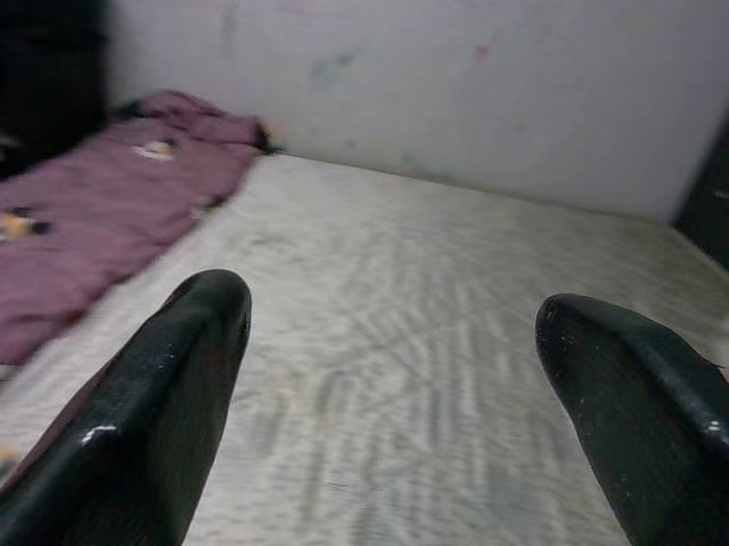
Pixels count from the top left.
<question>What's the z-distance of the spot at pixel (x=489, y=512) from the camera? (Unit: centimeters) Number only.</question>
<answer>49.7</answer>
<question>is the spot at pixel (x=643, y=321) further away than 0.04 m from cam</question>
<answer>Yes</answer>
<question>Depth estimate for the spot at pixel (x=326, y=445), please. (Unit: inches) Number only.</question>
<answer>21.3</answer>
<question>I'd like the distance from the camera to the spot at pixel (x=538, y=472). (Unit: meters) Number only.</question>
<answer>0.551</answer>
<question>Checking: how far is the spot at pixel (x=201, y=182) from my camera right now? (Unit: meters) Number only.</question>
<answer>1.070</answer>
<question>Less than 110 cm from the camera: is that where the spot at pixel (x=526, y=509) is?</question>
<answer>Yes</answer>
